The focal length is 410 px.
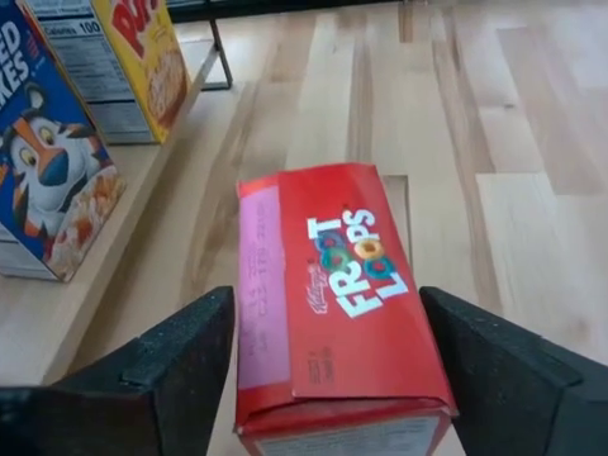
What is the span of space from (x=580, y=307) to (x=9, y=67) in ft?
0.93

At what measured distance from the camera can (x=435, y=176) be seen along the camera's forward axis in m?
0.28

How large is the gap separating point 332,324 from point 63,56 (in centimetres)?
22.6

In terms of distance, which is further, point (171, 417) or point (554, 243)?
point (554, 243)

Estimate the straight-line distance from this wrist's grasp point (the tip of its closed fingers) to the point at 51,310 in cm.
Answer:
15.5

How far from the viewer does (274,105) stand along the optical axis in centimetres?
35.9

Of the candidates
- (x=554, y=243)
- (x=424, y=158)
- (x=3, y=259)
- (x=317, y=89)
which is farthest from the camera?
(x=317, y=89)

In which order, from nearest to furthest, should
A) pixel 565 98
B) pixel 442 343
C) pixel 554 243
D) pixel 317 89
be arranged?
pixel 442 343, pixel 554 243, pixel 565 98, pixel 317 89

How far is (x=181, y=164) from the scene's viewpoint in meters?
0.32

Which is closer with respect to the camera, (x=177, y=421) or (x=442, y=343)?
(x=177, y=421)

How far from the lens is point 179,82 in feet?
0.95

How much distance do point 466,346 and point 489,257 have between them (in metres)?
0.17

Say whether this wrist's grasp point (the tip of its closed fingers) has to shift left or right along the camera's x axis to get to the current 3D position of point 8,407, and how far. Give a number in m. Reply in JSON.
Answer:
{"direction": "left", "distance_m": 0.032}

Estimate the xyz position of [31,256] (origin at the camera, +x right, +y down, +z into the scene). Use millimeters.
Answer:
(-126, 13, 183)

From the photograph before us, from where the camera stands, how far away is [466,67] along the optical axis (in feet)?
1.18

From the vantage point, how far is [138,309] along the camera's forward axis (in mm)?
240

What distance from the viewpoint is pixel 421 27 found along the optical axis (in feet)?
1.36

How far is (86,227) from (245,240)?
14.5 centimetres

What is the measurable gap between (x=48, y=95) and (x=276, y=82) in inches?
9.14

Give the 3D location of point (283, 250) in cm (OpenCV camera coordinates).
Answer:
(-0.5, 0.5, 10.0)

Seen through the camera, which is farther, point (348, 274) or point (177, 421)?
point (348, 274)

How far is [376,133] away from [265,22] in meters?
0.25

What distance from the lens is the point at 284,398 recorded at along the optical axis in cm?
7.9

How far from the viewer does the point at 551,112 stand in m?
0.31

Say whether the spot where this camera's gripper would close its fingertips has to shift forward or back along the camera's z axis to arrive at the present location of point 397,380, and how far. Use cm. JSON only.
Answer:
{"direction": "back", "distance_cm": 3.0}

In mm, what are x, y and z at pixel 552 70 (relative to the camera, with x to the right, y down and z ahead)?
(203, -129, 339)

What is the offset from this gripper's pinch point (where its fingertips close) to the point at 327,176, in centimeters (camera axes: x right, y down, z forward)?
(0.0, -3.4, 0.4)
